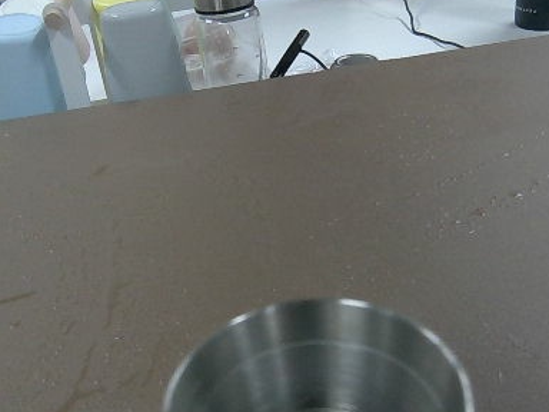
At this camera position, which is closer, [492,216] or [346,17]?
[492,216]

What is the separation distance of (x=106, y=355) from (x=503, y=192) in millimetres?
223

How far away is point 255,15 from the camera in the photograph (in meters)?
0.59

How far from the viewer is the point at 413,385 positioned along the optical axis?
7.72 inches

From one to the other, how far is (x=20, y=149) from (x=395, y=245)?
0.959ft

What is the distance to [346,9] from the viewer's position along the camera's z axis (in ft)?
3.55

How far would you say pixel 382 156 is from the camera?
41.3cm

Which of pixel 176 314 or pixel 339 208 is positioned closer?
pixel 176 314

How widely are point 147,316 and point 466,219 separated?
6.59 inches

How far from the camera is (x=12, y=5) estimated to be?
617mm

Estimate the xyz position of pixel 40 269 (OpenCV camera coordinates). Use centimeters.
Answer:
(-12.1, 3.3, 34.9)

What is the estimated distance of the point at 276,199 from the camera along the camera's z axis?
0.38 meters

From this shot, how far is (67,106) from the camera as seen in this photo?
1.871 ft

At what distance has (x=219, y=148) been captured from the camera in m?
0.45

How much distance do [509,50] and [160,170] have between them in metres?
0.31

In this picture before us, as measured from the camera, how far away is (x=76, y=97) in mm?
568

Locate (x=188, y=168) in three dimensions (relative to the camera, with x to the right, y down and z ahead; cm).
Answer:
(-5.5, -2.4, 42.9)

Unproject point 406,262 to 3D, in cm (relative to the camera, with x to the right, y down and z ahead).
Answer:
(6.4, 2.7, 31.7)

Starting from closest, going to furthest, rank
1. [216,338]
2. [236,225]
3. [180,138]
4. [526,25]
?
[216,338], [236,225], [180,138], [526,25]

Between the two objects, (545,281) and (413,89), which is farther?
(413,89)

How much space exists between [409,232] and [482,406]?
117 mm

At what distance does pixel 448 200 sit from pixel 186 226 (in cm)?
14.4

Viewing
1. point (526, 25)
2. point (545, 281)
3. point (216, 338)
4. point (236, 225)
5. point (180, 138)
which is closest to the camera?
point (216, 338)
